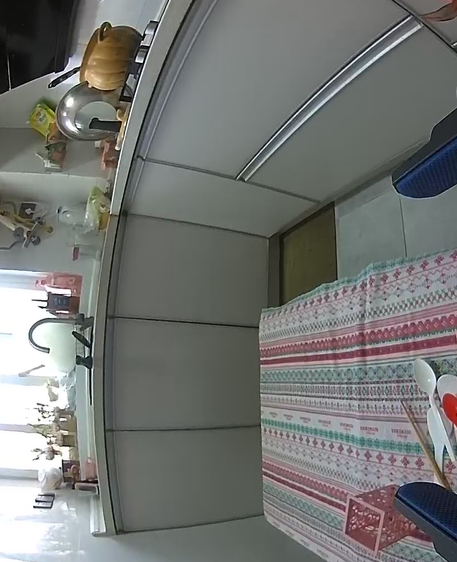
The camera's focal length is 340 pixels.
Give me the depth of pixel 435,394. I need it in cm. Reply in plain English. 40.8 centimetres from the camera.
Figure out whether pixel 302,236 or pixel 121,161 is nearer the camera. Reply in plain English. Pixel 121,161, I think.
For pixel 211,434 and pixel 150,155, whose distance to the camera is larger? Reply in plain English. Pixel 211,434, I'd say.
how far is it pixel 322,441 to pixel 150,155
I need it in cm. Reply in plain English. Somewhere around 88.9 centimetres.
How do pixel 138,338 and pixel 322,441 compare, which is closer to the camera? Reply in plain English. Should be pixel 322,441.
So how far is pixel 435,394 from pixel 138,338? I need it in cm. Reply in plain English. Best guess: 103.8 centimetres.
